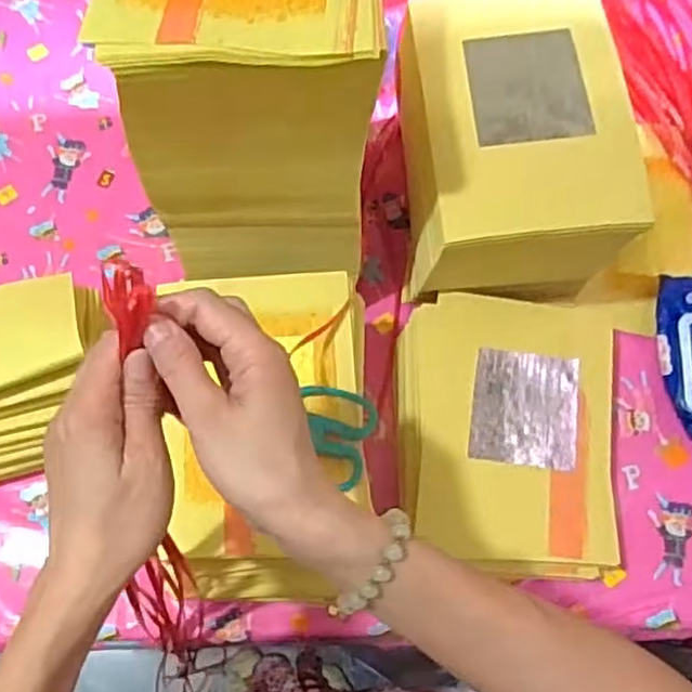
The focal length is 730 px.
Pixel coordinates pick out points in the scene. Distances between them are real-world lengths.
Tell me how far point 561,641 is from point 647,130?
0.640 metres

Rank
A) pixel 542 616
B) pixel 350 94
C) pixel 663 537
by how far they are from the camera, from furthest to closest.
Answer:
1. pixel 663 537
2. pixel 350 94
3. pixel 542 616

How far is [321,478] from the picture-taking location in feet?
1.061

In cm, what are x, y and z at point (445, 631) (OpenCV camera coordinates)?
(4.6, 13.3, 33.2)

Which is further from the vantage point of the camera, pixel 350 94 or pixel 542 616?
pixel 350 94

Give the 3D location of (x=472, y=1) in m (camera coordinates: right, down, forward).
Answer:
(0.102, -0.284, 0.659)

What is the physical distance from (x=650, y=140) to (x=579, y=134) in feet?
0.798

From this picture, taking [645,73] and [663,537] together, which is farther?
[645,73]

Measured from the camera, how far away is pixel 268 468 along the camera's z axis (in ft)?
1.025

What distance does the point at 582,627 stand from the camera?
342mm

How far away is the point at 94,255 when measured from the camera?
74.5 centimetres

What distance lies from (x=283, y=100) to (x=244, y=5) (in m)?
0.056

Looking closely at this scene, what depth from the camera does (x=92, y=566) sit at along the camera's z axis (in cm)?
30.6

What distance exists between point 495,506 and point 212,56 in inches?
16.10

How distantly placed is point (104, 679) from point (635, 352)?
101.6 cm

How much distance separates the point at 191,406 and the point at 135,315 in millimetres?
50

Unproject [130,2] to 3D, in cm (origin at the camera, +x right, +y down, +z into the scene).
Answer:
(-12.8, -20.0, 44.1)

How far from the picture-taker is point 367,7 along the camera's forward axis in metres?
0.446

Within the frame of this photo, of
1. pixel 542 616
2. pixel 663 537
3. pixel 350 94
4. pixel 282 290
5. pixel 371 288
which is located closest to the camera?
pixel 542 616

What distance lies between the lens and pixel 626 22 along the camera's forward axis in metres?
0.884

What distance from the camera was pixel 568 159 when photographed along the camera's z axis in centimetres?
61.0

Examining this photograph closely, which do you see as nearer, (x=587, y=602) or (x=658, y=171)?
(x=587, y=602)

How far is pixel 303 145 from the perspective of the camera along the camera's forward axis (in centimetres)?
50.7
